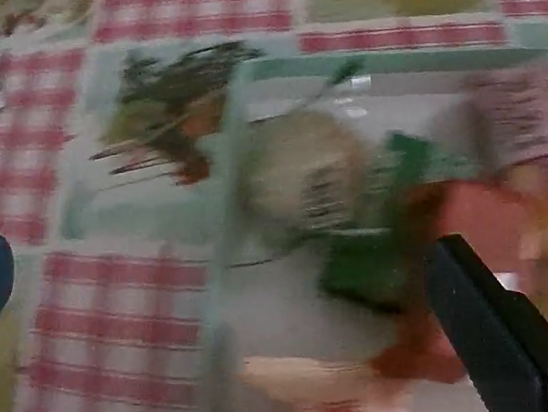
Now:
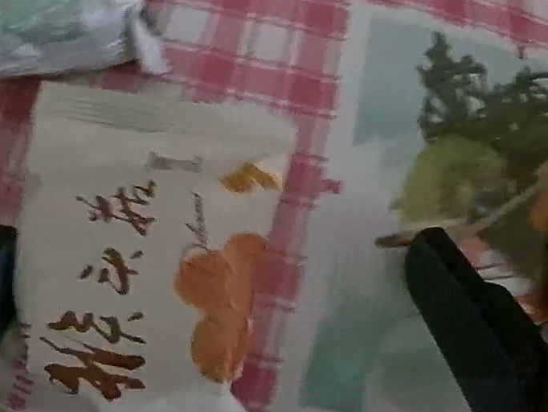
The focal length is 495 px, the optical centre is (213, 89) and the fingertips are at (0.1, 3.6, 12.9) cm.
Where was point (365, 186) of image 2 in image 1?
[86, 134]
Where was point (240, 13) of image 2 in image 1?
[36, 70]
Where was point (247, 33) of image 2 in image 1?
[39, 79]
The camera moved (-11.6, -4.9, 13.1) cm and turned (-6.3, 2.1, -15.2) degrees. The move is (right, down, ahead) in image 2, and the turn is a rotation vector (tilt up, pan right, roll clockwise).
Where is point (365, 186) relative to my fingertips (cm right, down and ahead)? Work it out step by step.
In image 1: (86, 134)
Lens distortion: small
With the camera's turn undone = (86, 134) rotated by (6.3, -2.1, 15.2) degrees = (66, 43)
Parallax in x = 66 − 365 = -299 px
Pixels from centre = 66 − 213 = -147 px
Depth = (focal length × move right − pixels from centre × move ahead) / parallax = (495 × (-11.6) − (-147) × 13.1) / (-299) = (-5742 − (-1925.7)) / (-299) = -3816.3 / (-299) = 12.8 cm
Right of the camera ≈ 4.1 cm
Down from the camera ≈ 2.6 cm
Offset = (right, down, depth) − fingertips = (4.1, 2.6, 12.8) − (0.1, 3.6, 12.9) = (4.0, -1.0, -0.1) cm
Between the fingers? maybe
